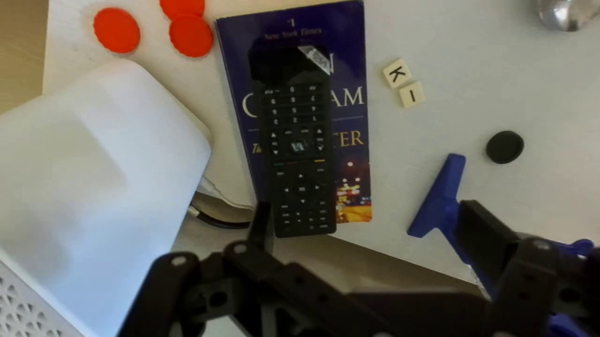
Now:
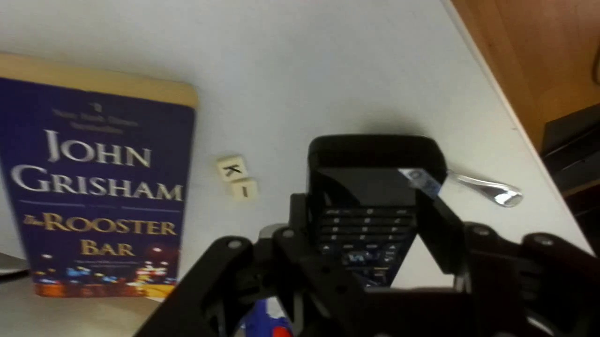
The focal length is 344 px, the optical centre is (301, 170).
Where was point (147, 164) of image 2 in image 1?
[332, 69]
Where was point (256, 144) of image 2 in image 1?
[414, 41]
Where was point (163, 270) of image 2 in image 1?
[357, 188]
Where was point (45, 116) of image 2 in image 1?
[259, 42]
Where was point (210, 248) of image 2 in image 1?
on the gripper
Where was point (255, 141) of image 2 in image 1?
[413, 37]
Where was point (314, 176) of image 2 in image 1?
moved
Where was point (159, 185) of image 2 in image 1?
[345, 90]
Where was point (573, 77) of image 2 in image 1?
out of view
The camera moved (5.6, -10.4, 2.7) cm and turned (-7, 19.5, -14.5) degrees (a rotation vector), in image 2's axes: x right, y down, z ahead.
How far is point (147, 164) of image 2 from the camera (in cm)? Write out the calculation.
Match in image 1: (332, 69)
Lens distortion: small
Corrected for the turn = (332, 69) rotated by (7, -19.5, 14.5) degrees = (245, 16)
Shift in y = 16 - 164 = -148 px
Pixels from centre = 16 - 170 = -154 px
Depth = (focal length · move down - pixels from centre · move ahead) / shift = (344 · (-10.4) - (-154) · 2.7) / (-148) = (-3577.6 - (-415.8)) / (-148) = -3161.8 / (-148) = 21.4 cm
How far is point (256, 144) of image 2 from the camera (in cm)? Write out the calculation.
Match in image 1: (414, 41)
Lens distortion: small
Corrected for the turn = (414, 41) rotated by (7, -19.5, 14.5) degrees = (330, 19)
Shift in y = 19 - 144 = -125 px
Pixels from centre = 19 - 170 = -151 px
Depth = (focal length · move down - pixels from centre · move ahead) / shift = (344 · (-10.4) - (-151) · 2.7) / (-125) = (-3577.6 - (-407.7)) / (-125) = -3169.9 / (-125) = 25.4 cm
